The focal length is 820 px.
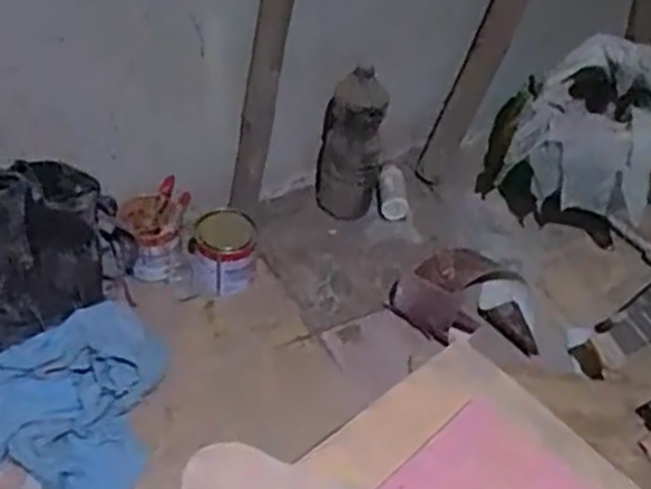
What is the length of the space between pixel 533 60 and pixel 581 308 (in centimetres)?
49.6

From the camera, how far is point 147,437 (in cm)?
117.5

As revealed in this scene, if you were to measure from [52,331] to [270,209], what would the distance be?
533mm

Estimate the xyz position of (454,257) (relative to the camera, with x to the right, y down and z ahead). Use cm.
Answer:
(22.1, 2.2, 140.3)

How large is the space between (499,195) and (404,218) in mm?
205

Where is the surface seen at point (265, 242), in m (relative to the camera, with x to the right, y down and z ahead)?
(-0.105, -0.003, 1.454)

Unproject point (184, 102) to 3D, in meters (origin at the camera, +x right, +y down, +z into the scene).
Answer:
(-0.237, -0.239, 1.387)

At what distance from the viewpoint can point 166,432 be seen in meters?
1.18

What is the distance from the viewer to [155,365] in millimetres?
1206

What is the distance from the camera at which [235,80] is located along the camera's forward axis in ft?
4.66

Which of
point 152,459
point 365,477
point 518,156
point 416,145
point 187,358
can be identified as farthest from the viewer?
point 416,145

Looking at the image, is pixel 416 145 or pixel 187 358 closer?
pixel 187 358

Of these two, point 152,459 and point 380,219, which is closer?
point 152,459

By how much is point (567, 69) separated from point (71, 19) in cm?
85.0

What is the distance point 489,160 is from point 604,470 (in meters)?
0.99

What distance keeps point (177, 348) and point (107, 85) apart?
1.408 feet

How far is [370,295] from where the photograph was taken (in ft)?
4.70

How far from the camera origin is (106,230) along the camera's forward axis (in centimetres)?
141.8

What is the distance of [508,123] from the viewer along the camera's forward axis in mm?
1637

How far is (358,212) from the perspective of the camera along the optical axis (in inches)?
60.83

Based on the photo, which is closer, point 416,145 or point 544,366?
point 544,366

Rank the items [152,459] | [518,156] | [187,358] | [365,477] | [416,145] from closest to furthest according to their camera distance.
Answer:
[365,477]
[152,459]
[187,358]
[518,156]
[416,145]

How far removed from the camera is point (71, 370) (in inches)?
45.76
